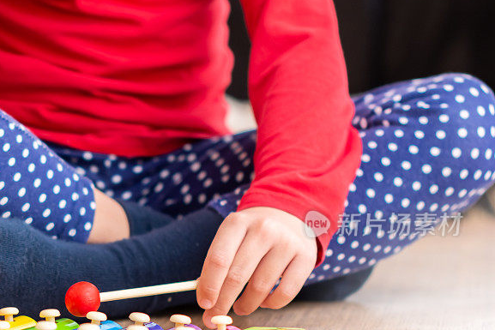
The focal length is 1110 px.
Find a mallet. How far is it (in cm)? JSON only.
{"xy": [93, 297], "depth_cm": 77.8}
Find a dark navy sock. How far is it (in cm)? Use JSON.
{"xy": [66, 263], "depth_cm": 85.7}
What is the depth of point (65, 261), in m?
0.857
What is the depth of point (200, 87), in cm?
105.7
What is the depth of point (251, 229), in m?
0.787
